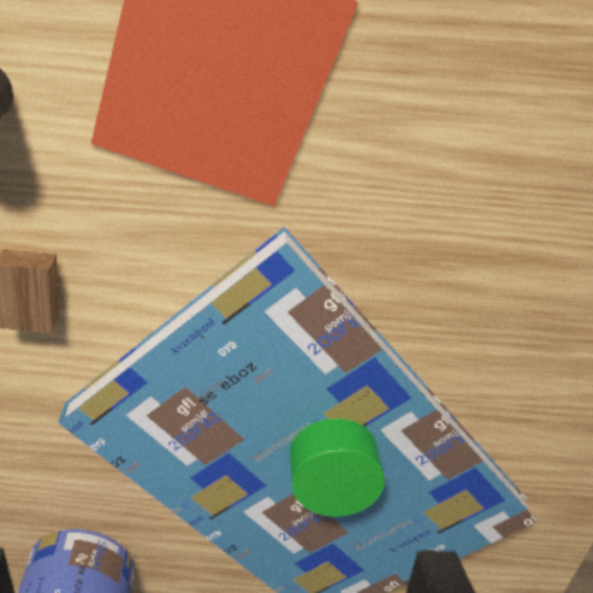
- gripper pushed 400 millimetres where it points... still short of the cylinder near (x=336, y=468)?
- No.
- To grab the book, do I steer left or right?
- It's right for the book.
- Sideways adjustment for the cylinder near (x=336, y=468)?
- 68 millimetres to the right.
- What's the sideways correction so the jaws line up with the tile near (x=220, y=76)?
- Roughly 4 millimetres to the right for the tile near (x=220, y=76).
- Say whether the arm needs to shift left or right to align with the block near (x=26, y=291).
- The answer is left.
